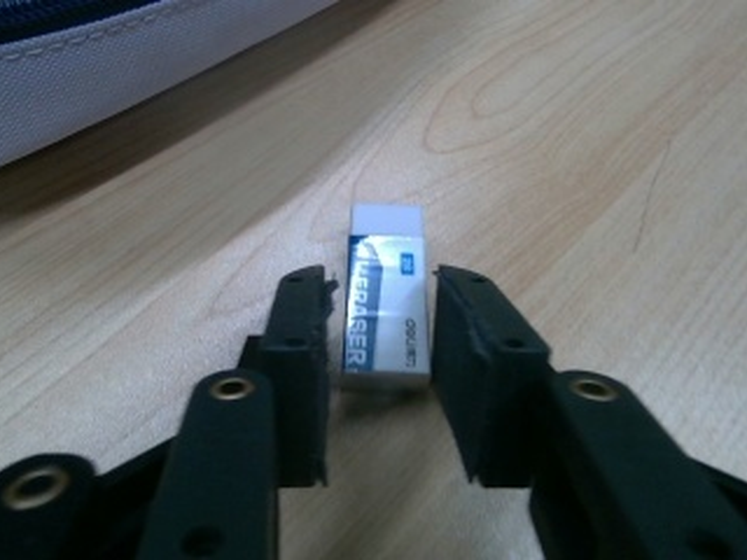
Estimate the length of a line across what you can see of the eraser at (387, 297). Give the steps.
Actual size ≈ 1.5 cm
Opposite edges: (346, 297), (426, 297)
Apparent size = 426 - 346 = 80 px
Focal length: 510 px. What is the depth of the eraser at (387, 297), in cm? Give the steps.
Depth = focal length · actual size / apparent size = 510 · 1.5 / 80 = 9.6 cm
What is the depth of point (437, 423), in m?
0.11
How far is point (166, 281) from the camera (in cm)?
12.2
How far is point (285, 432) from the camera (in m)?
0.07
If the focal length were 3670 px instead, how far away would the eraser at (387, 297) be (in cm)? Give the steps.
Depth = focal length · actual size / apparent size = 3670 · 1.5 / 80 = 68.8 cm
